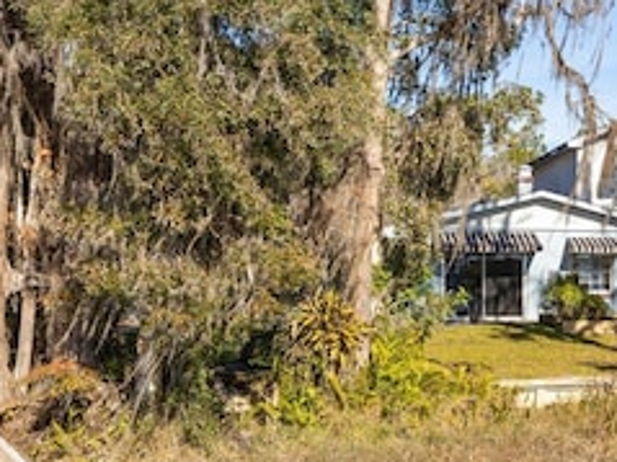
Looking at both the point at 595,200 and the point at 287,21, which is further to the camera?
the point at 595,200

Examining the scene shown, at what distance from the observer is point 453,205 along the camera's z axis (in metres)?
12.5

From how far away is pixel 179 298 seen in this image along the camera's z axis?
9.29 metres

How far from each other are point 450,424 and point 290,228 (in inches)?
111

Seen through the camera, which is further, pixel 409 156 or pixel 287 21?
pixel 409 156

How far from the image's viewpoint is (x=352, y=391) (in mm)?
10660

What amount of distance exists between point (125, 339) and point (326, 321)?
2.60 meters

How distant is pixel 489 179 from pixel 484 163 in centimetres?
50

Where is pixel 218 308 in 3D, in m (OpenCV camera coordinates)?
(-0.77, 0.69, 9.30)

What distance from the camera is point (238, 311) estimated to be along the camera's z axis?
9.37 m

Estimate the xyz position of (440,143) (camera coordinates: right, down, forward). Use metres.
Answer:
(1.58, -1.05, 12.01)

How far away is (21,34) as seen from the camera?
40.0 feet

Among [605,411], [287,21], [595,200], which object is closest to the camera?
[287,21]

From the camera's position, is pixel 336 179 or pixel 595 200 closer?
pixel 336 179

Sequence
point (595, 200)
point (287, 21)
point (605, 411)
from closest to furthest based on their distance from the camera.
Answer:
point (287, 21) < point (605, 411) < point (595, 200)

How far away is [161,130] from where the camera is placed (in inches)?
356

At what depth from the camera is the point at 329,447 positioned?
9449 millimetres

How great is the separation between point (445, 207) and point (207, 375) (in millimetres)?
3480

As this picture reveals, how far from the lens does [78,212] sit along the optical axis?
1001cm

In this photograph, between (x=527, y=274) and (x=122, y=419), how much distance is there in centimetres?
1602

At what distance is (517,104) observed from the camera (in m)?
12.1

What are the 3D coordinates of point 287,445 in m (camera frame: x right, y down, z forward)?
(-0.17, 1.99, 9.53)

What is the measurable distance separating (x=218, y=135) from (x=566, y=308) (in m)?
15.3
